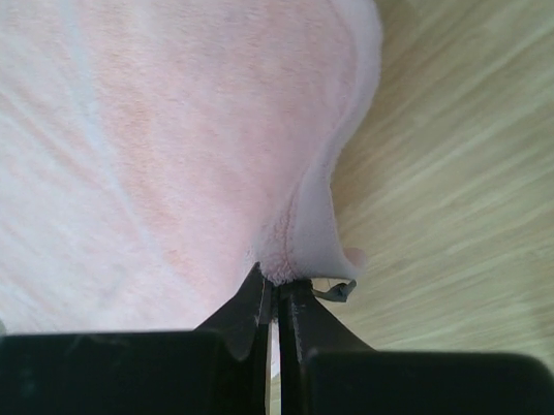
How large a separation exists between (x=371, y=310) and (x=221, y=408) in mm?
247

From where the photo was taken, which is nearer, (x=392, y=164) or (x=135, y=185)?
(x=392, y=164)

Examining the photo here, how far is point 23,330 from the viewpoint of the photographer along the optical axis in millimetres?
704

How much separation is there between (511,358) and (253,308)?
0.220 feet

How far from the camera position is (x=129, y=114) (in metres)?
0.263

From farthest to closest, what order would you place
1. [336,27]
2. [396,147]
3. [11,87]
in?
[11,87]
[396,147]
[336,27]

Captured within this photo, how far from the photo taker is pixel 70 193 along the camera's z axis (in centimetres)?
35.4

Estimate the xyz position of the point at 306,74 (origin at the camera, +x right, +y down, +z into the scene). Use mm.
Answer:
(14, -63, 194)

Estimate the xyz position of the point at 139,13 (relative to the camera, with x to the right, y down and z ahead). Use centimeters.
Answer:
(-7.2, -10.1, 21.3)

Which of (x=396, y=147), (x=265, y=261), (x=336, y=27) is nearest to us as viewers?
(x=265, y=261)

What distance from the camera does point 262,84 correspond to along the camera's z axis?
208 millimetres

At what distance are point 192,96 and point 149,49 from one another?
3.4 centimetres

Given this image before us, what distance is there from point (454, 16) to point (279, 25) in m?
0.074

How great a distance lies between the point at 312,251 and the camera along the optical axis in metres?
0.129

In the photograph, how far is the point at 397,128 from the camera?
19.0 cm

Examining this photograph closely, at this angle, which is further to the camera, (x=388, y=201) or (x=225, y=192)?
(x=225, y=192)

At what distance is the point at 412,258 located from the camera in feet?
0.764

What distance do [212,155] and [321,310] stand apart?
176 mm

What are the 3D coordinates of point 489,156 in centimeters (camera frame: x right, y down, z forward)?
(9.5, -2.3, 17.9)

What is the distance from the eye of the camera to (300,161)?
227 mm

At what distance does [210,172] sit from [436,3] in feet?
0.528

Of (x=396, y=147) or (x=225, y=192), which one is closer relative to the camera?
(x=396, y=147)

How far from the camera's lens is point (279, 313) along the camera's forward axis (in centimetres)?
9.8
